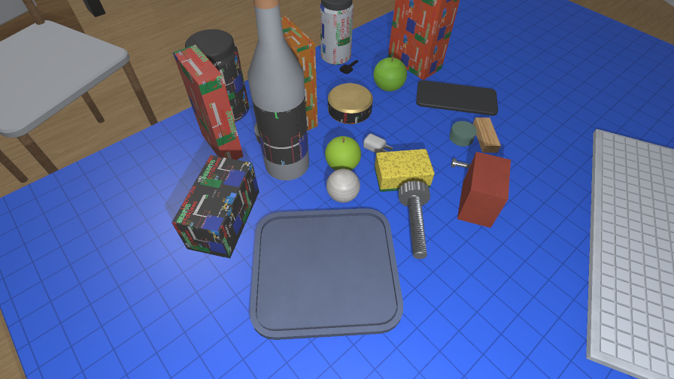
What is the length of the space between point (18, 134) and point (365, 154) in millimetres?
993

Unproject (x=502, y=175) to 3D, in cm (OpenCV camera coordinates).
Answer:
(24.2, -2.0, 57.8)

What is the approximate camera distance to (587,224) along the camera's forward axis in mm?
619

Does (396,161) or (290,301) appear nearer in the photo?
(290,301)

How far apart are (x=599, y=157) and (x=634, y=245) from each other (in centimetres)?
17.6

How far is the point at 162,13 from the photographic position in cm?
229.2

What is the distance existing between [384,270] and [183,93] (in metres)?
1.623

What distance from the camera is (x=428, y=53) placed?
2.561ft

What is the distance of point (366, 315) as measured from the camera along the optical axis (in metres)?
0.523

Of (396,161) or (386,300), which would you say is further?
(396,161)

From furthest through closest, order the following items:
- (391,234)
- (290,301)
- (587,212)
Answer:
(587,212) > (391,234) > (290,301)

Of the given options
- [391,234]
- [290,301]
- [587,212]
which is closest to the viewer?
[290,301]

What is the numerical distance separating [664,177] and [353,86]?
551 mm

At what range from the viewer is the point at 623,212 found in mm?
613

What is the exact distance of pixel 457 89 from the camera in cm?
80.1

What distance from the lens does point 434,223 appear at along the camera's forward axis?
24.23 inches

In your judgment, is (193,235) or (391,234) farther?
(391,234)

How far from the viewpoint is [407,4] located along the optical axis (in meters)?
0.756

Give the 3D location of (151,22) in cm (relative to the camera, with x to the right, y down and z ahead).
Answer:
(-104.3, -93.7, 222.8)

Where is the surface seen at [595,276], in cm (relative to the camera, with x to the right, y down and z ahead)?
(35.9, 12.1, 55.0)

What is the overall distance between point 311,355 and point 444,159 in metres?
0.397

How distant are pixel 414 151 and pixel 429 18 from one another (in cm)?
26.9

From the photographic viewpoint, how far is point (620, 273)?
0.550 metres
